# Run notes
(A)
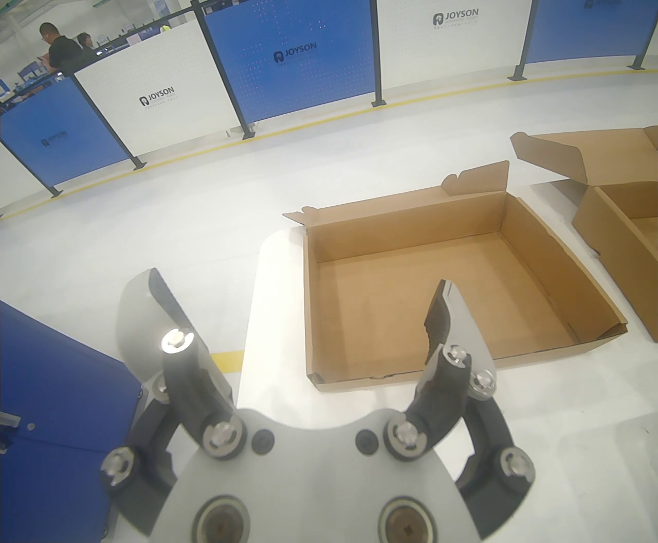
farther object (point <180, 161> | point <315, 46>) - Point <180, 161>.
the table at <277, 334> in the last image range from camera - 0.36 m.
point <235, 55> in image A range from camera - 2.25 m.
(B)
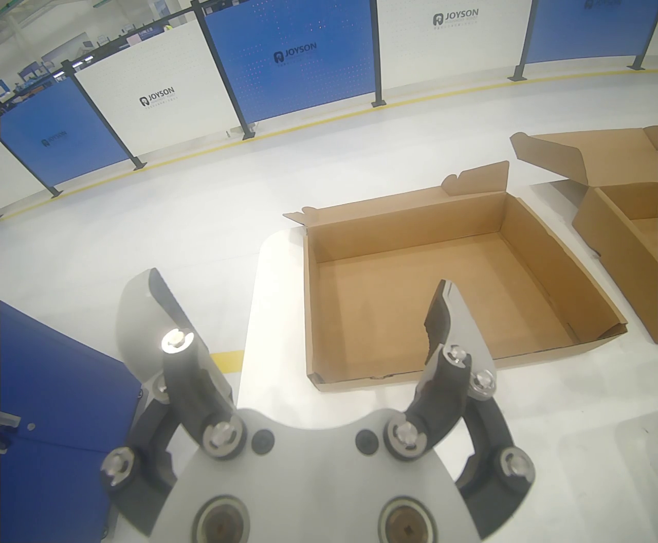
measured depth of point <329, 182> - 1.90 m.
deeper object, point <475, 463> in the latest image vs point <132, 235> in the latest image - Point <132, 235> in the latest image.
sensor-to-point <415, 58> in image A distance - 2.37 m.
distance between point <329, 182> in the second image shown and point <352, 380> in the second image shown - 1.83 m.
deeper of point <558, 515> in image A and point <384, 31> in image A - Point <384, 31> in image A.
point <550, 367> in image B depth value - 0.26 m.
